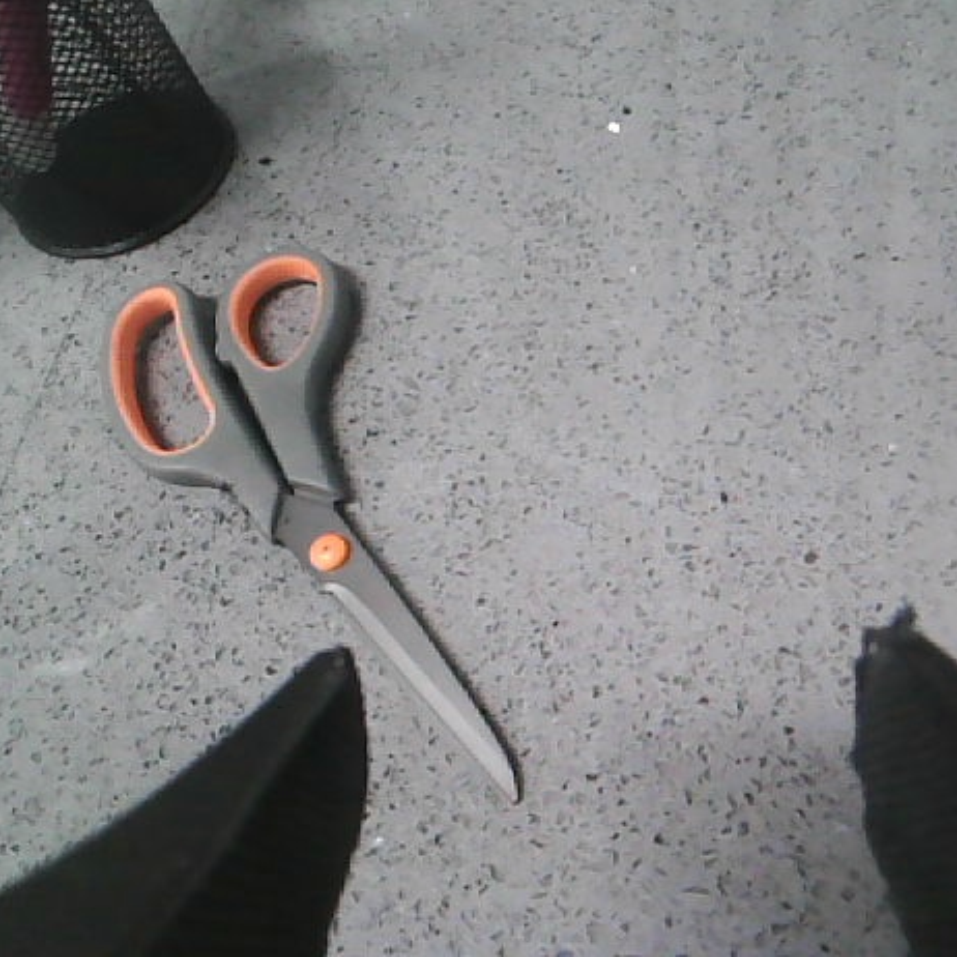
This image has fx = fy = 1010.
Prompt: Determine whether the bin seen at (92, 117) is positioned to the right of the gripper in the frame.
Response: no

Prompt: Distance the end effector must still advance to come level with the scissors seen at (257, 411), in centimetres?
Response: 18 cm

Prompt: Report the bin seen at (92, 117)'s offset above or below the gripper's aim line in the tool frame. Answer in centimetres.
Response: up 5 cm

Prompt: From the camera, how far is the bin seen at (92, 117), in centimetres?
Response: 33 cm

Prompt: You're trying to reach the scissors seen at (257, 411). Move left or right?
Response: left

